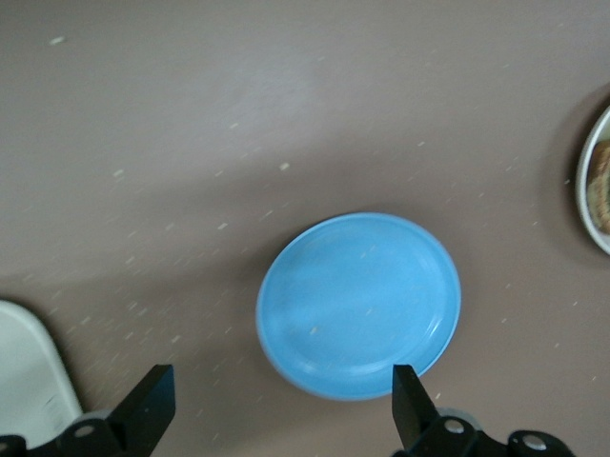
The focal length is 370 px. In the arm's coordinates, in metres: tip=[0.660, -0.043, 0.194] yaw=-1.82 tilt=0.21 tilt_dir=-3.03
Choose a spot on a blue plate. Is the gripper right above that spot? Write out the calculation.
Blue plate: at (358, 297)
Spot straight below the gripper: (281, 238)
Error right in the image: about 0.075 m
Error up in the image: about -0.063 m
Image right, in the arm's axes = (cos(yaw), sin(yaw)) = (cos(-1.82), sin(-1.82)) = (-0.247, -0.969)
Image up, in the arm's axes = (-sin(yaw), cos(yaw)) = (0.969, -0.247)
Move = error right * image right + error up * image up = 0.075 * (-0.247, -0.969) + (-0.063) * (0.969, -0.247) = (-0.080, -0.057) m
Goal = tip + move = (0.660, -0.043) + (-0.080, -0.057) = (0.580, -0.100) m
Distance to move = sqrt((-0.080)^2 + (-0.057)^2) = 0.098 m
Lined up (within 0.02 m)? 0.098 >= 0.02, so no
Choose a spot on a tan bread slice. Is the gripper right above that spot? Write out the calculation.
Tan bread slice: at (596, 185)
Spot straight below the gripper: (281, 238)
Error right in the image: about 0.310 m
Error up in the image: about 0.044 m
Image right, in the arm's axes = (cos(yaw), sin(yaw)) = (cos(-1.82), sin(-1.82)) = (-0.247, -0.969)
Image up, in the arm's axes = (-sin(yaw), cos(yaw)) = (0.969, -0.247)
Move = error right * image right + error up * image up = 0.310 * (-0.247, -0.969) + 0.044 * (0.969, -0.247) = (-0.034, -0.311) m
Goal = tip + move = (0.660, -0.043) + (-0.034, -0.311) = (0.626, -0.354) m
Distance to move = sqrt((-0.034)^2 + (-0.311)^2) = 0.313 m
Lined up (within 0.02 m)? 0.313 >= 0.02, so no
